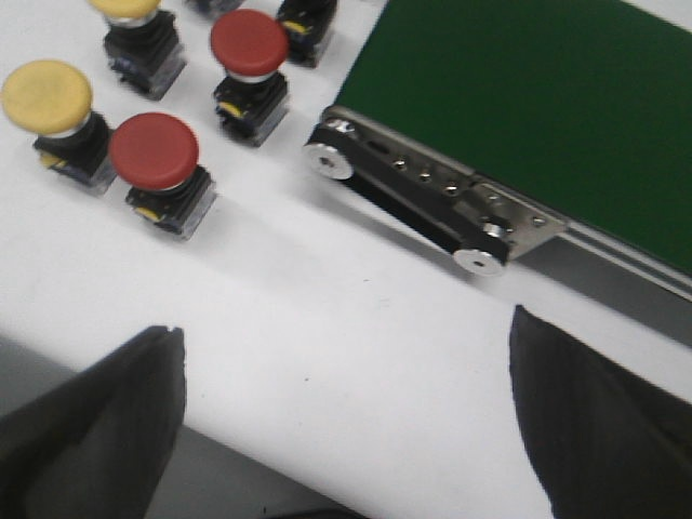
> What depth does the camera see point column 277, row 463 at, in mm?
Somewhere near 270 mm.
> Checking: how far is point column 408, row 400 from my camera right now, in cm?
Point column 408, row 400 sits about 28.9 cm away.
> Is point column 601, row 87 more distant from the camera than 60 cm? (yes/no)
no
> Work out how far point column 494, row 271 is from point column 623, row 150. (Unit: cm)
Straight line: 9.0 cm.
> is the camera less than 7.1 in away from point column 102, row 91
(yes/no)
no
